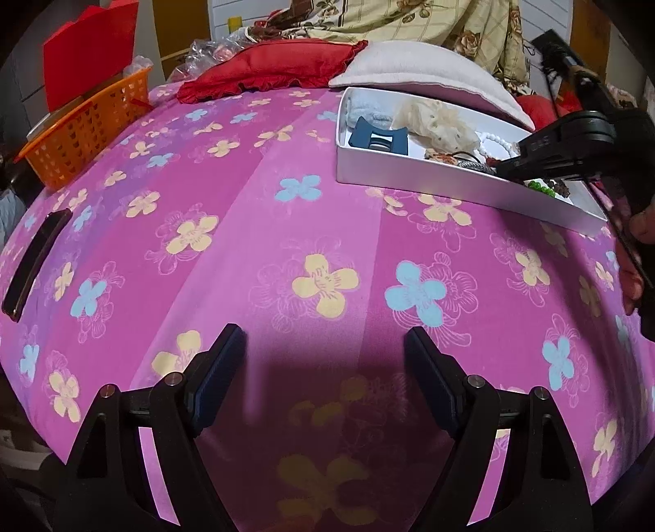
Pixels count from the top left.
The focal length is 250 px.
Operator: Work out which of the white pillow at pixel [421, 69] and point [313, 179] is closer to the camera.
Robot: point [313, 179]
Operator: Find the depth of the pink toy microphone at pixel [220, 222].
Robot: can't see any pink toy microphone
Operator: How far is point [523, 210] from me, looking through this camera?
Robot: roughly 17.7 cm
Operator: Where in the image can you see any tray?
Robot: [409, 175]
